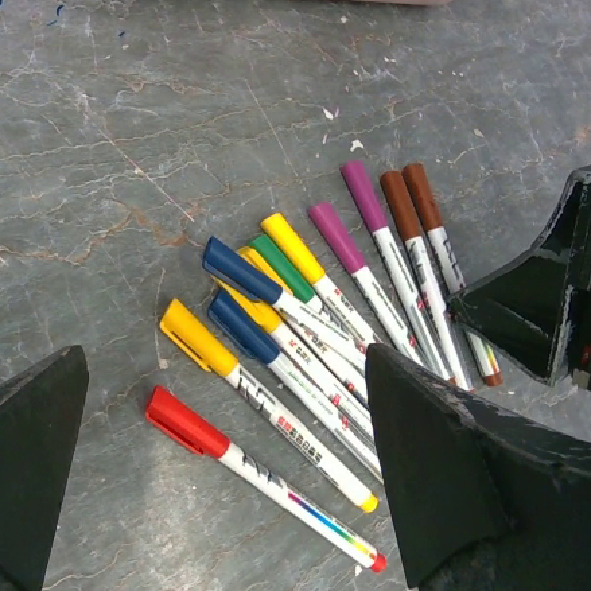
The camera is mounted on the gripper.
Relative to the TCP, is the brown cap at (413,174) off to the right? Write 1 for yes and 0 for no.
1
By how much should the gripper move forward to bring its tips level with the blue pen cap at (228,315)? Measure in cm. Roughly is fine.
That'd be 7 centimeters.
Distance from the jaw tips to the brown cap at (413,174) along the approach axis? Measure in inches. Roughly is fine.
About 7 inches.
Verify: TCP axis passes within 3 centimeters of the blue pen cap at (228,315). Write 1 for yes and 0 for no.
0
